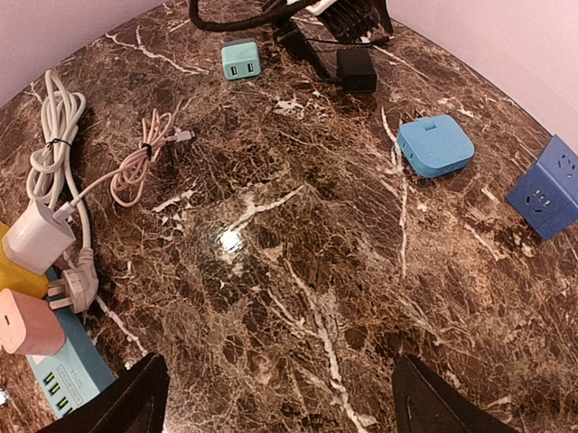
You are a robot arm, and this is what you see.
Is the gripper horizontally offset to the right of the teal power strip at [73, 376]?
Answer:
yes
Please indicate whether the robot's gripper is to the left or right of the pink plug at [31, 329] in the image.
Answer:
right
